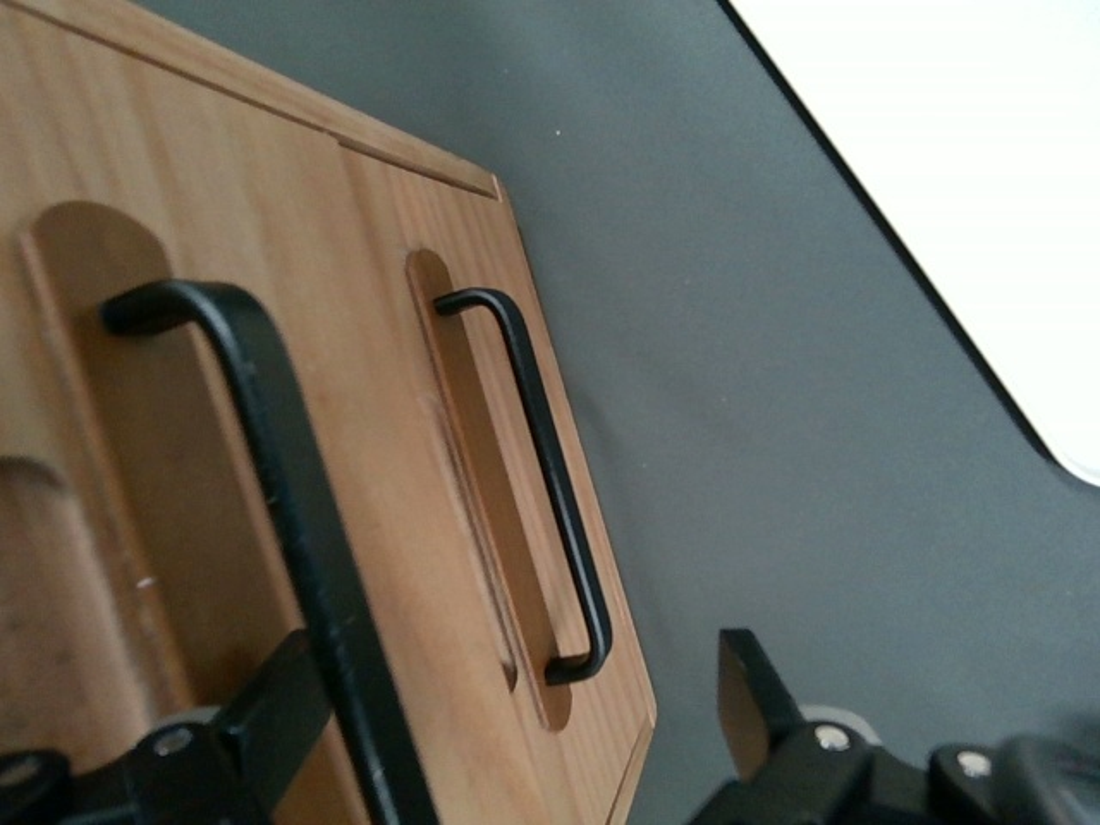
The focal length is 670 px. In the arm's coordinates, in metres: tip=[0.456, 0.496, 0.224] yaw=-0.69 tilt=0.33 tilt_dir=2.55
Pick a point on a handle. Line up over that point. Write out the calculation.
Handle: pixel (568, 669)
Where the gripper would land: (678, 439)
Gap right in the picture ≈ -0.025 m
Gap up in the picture ≈ -0.074 m
Picture right, in the arm's axes = (cos(yaw), sin(yaw)) = (cos(-0.69), sin(-0.69)) = (0.771, -0.637)
Picture up, in the arm's axes = (-sin(yaw), cos(yaw)) = (0.637, 0.771)
Move = gap right × picture right + gap up × picture up = -0.025 × (0.771, -0.637) + (-0.074) × (0.637, 0.771) = (-0.066, -0.041) m
Target = tip + move = (0.456, 0.496) + (-0.066, -0.041) = (0.390, 0.455) m
Length of the move = √((-0.066)² + (-0.041)²) = 0.078 m
Lined up to begin with (within 0.02 m)? 0.078 ≥ 0.02, so no
